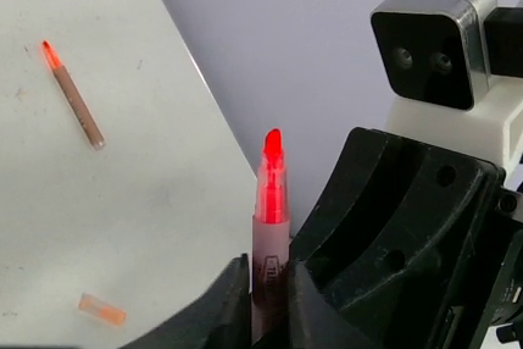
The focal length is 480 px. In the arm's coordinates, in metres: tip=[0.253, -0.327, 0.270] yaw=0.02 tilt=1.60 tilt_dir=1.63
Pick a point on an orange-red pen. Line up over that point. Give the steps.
Orange-red pen: pixel (72, 98)
Where the gripper would land: left of the image
Offset right in the image ~ 0.004 m
Offset up in the image ~ 0.286 m
Image right, in the arm's axes = (cos(yaw), sin(yaw)) = (cos(0.02), sin(0.02)) = (1.000, 0.020)
Image up, in the arm's axes = (-sin(yaw), cos(yaw)) = (-0.020, 1.000)
Move = offset right * image right + offset up * image up = 0.004 * (1.000, 0.020) + 0.286 * (-0.020, 1.000) = (-0.002, 0.286) m
Goal = tip + move = (0.253, -0.327) + (-0.002, 0.286) = (0.251, -0.041) m
Length of the move = sqrt((-0.002)**2 + 0.286**2) = 0.286 m
Lined up before the move (within 0.02 m)? 0.286 >= 0.02, so no
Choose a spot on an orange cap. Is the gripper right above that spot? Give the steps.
Orange cap: pixel (103, 309)
Where the gripper would land: left of the image
Offset right in the image ~ 0.110 m
Offset up in the image ~ 0.121 m
Image right, in the arm's axes = (cos(yaw), sin(yaw)) = (cos(0.02), sin(0.02)) = (1.000, 0.020)
Image up, in the arm's axes = (-sin(yaw), cos(yaw)) = (-0.020, 1.000)
Move = offset right * image right + offset up * image up = 0.110 * (1.000, 0.020) + 0.121 * (-0.020, 1.000) = (0.108, 0.123) m
Goal = tip + move = (0.253, -0.327) + (0.108, 0.123) = (0.361, -0.204) m
Length of the move = sqrt(0.108**2 + 0.123**2) = 0.164 m
Lined up (within 0.02 m)? 0.164 >= 0.02, so no
